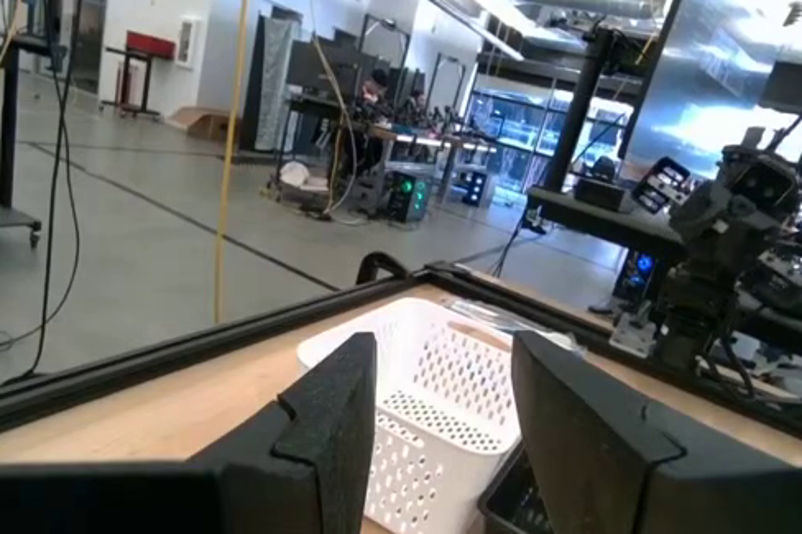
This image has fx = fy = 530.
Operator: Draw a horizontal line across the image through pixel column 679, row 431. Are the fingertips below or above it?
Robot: Above
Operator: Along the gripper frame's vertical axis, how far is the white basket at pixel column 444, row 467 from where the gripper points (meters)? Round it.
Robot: down 0.15
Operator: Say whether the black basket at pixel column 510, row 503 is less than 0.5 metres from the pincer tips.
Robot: Yes
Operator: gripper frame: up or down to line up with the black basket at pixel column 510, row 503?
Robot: down
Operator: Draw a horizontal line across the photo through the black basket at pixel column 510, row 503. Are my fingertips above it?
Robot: Yes
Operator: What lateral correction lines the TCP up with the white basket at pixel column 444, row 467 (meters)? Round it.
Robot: right 0.02
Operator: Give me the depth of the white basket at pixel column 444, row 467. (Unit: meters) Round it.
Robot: 0.29
